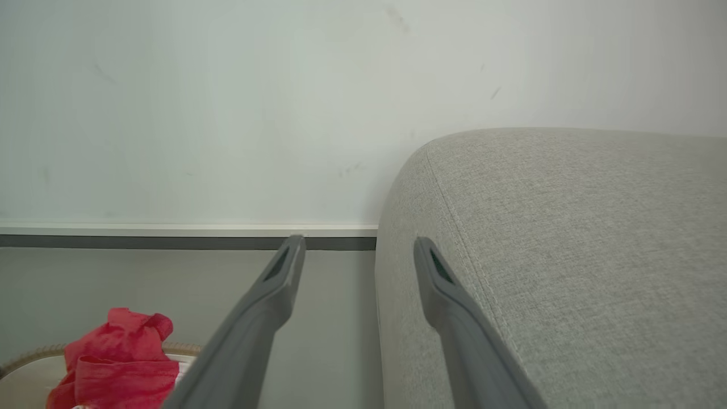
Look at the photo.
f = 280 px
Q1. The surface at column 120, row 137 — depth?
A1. 43.8 cm

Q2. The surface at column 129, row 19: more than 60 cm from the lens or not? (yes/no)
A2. No

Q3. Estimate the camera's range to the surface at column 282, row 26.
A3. 35.4 cm

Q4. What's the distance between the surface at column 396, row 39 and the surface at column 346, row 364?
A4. 48.9 cm

